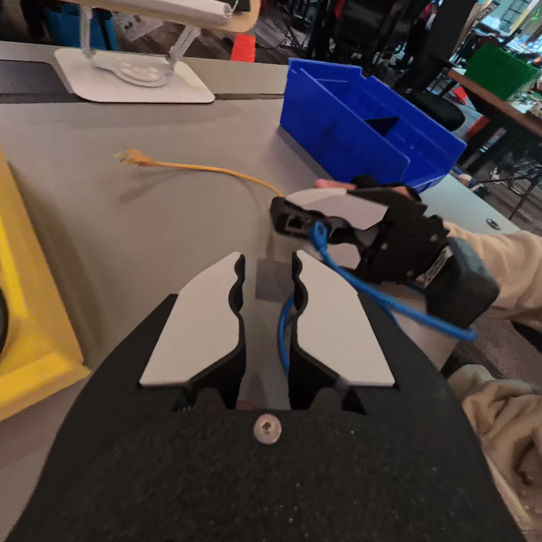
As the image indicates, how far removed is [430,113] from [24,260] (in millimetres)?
2273

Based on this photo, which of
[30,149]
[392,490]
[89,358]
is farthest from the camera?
[30,149]

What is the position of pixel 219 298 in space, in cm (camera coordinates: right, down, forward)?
(-2.0, 1.1, 9.1)

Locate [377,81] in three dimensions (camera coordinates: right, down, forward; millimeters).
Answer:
(220, -393, 472)

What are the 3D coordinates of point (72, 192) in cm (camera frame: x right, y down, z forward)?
(-22.1, -8.7, 25.4)

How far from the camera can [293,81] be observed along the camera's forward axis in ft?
1.28

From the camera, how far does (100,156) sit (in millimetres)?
292

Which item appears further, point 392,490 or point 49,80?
point 49,80

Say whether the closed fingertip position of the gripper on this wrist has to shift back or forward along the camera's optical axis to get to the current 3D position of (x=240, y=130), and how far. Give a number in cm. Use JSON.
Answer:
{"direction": "forward", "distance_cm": 27.3}

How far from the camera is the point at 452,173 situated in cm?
127.5

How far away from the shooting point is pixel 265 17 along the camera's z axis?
3.49m

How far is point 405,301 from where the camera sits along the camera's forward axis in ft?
1.00

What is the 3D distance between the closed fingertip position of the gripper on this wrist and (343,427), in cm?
10.5

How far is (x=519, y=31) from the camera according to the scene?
3.71m

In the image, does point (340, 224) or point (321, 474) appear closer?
point (321, 474)

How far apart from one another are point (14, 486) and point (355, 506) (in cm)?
21.5

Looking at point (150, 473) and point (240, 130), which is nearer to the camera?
point (150, 473)

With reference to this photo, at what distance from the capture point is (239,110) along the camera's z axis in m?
0.45

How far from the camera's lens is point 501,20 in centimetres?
382.3

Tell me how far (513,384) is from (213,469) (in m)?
0.43

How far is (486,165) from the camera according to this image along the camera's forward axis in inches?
106.09

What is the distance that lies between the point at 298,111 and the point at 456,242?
1.174ft

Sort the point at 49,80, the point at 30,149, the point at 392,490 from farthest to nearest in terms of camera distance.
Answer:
the point at 49,80 > the point at 30,149 > the point at 392,490

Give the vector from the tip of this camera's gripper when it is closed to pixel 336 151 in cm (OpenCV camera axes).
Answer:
(11.2, -19.2, 24.2)

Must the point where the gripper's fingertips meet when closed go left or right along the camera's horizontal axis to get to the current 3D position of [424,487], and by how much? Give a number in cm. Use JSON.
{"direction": "right", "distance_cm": 2.9}

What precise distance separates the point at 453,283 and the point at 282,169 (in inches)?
12.41

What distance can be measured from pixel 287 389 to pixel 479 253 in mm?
270
